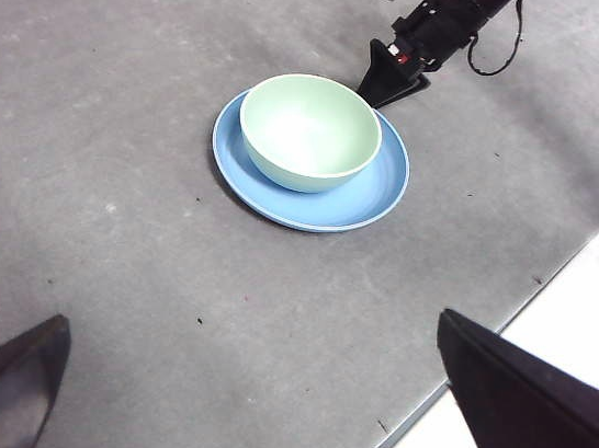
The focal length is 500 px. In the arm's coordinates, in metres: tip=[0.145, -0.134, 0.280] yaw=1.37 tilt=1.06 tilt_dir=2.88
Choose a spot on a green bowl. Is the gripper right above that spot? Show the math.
Green bowl: at (312, 134)
Spot straight below the gripper: below the picture
Error right in the picture: about 0.089 m
Error up in the picture: about 0.355 m
Picture right, in the arm's axes = (cos(yaw), sin(yaw)) = (cos(1.37), sin(1.37)) = (0.199, 0.980)
Picture up, in the arm's axes = (-sin(yaw), cos(yaw)) = (-0.980, 0.199)
Move = error right * picture right + error up * picture up = 0.089 * (0.199, 0.980) + 0.355 * (-0.980, 0.199) = (-0.330, 0.158) m
Goal = tip + move = (0.145, -0.134) + (-0.330, 0.158) = (-0.185, 0.024) m
Length of the move = sqrt((-0.330)^2 + 0.158^2) = 0.366 m
Lined up (within 0.02 m)? 0.366 >= 0.02, so no
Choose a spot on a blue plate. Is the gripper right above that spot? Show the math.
Blue plate: at (343, 208)
Spot straight below the gripper: below the picture
Error right in the picture: about 0.113 m
Error up in the picture: about 0.252 m
Picture right, in the arm's axes = (cos(yaw), sin(yaw)) = (cos(1.37), sin(1.37)) = (0.199, 0.980)
Picture up, in the arm's axes = (-sin(yaw), cos(yaw)) = (-0.980, 0.199)
Move = error right * picture right + error up * picture up = 0.113 * (0.199, 0.980) + 0.252 * (-0.980, 0.199) = (-0.224, 0.161) m
Goal = tip + move = (0.145, -0.134) + (-0.224, 0.161) = (-0.079, 0.027) m
Length of the move = sqrt((-0.224)^2 + 0.161^2) = 0.276 m
Lined up (within 0.02 m)? 0.276 >= 0.02, so no
